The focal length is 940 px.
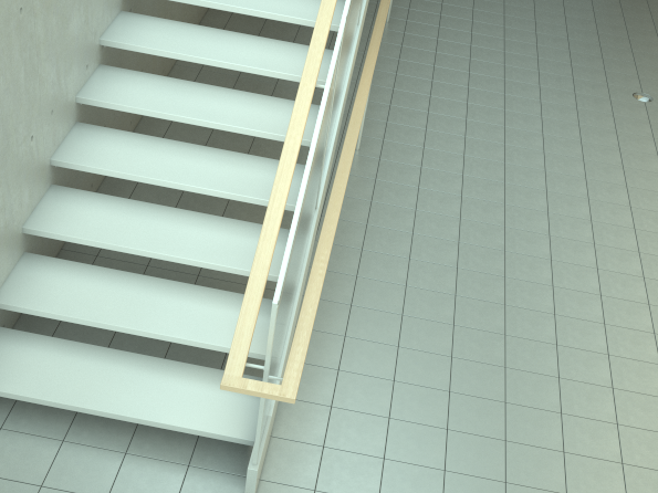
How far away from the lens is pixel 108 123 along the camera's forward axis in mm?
6698

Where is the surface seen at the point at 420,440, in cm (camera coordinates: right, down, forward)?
(50, 103, 497)

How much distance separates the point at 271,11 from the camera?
6554mm

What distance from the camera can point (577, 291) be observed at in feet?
21.0

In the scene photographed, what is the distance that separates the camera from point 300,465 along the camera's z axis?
15.4 feet

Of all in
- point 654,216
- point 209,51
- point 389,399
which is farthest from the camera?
point 654,216

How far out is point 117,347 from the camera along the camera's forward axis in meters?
5.26

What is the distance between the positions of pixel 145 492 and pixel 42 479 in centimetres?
50

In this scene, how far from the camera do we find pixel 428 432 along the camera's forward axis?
5030 mm

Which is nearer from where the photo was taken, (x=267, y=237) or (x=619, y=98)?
(x=267, y=237)

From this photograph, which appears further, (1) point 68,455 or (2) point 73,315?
(2) point 73,315

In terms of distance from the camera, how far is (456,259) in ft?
21.4

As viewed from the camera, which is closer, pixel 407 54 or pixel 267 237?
pixel 267 237

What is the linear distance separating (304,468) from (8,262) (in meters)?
1.94

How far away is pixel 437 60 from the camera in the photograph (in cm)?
931

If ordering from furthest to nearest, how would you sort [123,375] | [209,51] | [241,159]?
[209,51] > [241,159] > [123,375]

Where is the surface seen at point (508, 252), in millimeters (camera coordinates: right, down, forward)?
(1230, 61, 6697)

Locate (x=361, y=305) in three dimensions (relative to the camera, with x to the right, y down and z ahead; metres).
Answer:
(0.20, 0.37, 5.93)

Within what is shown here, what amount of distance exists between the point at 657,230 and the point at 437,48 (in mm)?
3191

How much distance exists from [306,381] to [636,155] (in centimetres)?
426

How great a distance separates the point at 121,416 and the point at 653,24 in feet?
27.4

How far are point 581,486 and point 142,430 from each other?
2.32 meters

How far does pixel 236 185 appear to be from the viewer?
18.5ft
